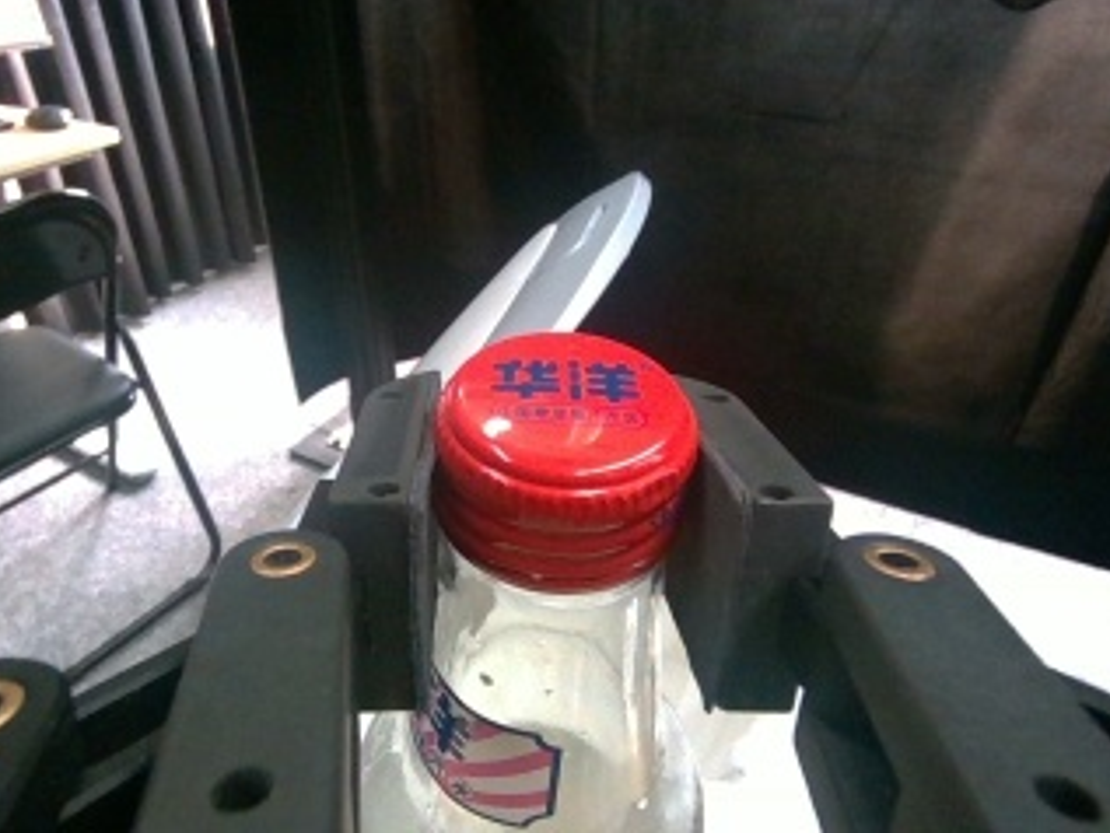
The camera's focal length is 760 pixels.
Question: Treating the image as a 2D array with row 0 at the bottom, is the bottle @ (540, 747) in a lower-numbered row than the red cap @ (565, 421)?
[1] no
[2] yes
Answer: [2] yes

Question: If a horizontal line swept up the image from its bottom edge, which would it touch first, the red cap @ (565, 421) or the bottle @ (540, 747)?
[1] the bottle
[2] the red cap
Answer: [1] the bottle

